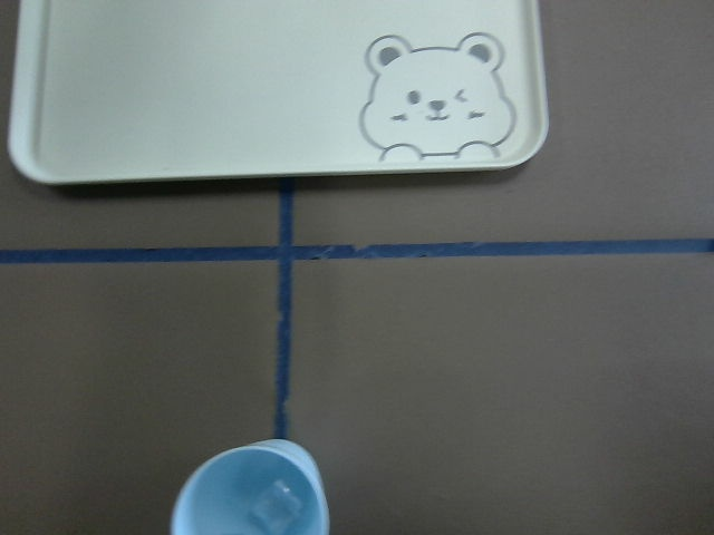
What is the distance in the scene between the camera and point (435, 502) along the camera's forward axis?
1.117 feet

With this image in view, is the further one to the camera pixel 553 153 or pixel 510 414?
pixel 553 153

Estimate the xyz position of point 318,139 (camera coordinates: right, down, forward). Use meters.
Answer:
(-0.029, -0.093, 0.380)

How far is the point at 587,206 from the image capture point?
37.5 cm

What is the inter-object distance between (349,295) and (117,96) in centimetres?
22.9

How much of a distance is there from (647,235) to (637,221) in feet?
0.041

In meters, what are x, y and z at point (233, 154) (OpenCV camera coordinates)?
(-0.091, -0.082, 0.377)

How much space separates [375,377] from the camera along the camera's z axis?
1.158 feet

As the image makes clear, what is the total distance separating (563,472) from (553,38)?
0.318 metres

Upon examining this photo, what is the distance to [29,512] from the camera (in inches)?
13.23

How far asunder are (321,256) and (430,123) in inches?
5.05

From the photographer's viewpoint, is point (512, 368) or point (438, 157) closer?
point (512, 368)

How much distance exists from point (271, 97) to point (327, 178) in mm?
76

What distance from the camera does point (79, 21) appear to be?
0.394 meters

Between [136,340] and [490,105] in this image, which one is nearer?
[136,340]

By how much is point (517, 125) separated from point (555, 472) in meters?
0.245

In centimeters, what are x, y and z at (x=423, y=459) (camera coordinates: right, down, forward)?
(4.3, 13.0, 34.5)

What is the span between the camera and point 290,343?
0.356 meters

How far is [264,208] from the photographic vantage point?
37.1cm

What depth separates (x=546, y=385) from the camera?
1.160 feet

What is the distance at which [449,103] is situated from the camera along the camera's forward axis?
1.265 ft
